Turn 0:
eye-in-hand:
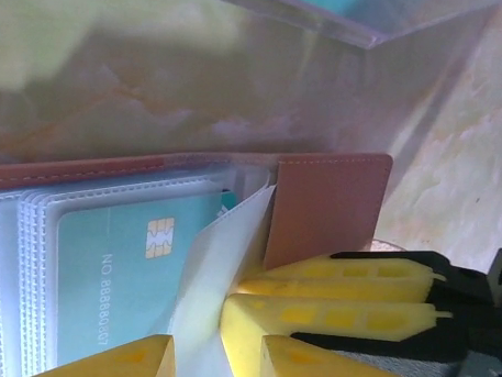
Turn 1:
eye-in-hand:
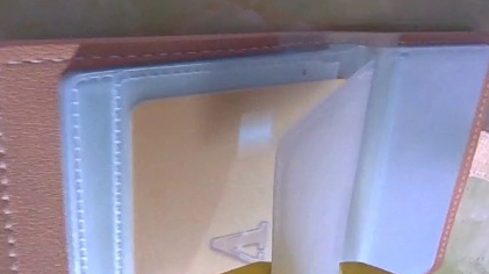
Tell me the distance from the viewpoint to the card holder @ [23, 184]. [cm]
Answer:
7.9 centimeters
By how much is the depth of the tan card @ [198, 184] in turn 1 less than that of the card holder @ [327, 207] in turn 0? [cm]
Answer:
6.2 centimeters
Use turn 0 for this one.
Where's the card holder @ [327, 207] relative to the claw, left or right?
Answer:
right
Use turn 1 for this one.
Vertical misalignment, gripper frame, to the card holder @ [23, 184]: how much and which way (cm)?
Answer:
2.3 centimeters up
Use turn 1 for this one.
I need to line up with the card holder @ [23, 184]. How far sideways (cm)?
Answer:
4.9 centimeters to the left
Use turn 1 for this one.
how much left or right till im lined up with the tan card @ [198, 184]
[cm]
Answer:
2.3 centimeters to the left
